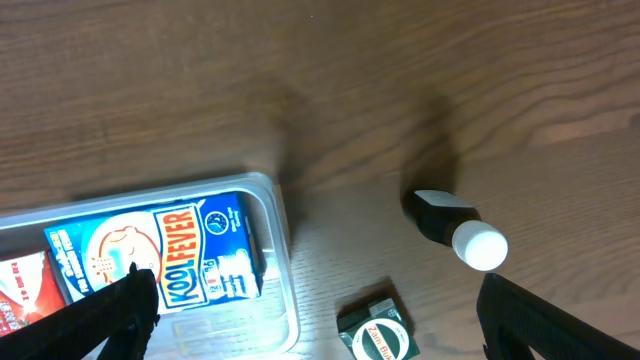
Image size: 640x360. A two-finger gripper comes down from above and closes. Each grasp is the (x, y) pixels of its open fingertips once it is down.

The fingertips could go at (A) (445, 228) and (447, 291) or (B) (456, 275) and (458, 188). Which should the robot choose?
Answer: B

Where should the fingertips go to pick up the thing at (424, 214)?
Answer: [[459, 265], [461, 199]]

